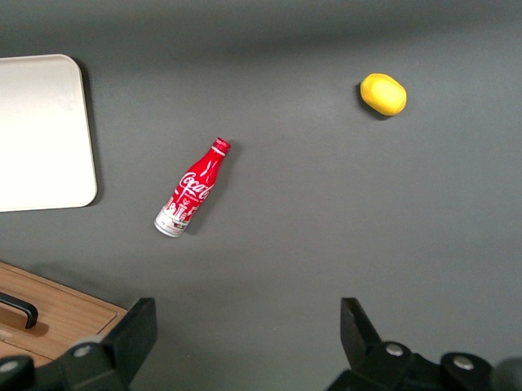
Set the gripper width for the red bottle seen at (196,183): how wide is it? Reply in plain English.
I'd estimate 5.2 cm.
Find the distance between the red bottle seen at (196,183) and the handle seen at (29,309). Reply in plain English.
Approximately 31.9 cm.
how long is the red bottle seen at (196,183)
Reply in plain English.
Looks like 19.6 cm.
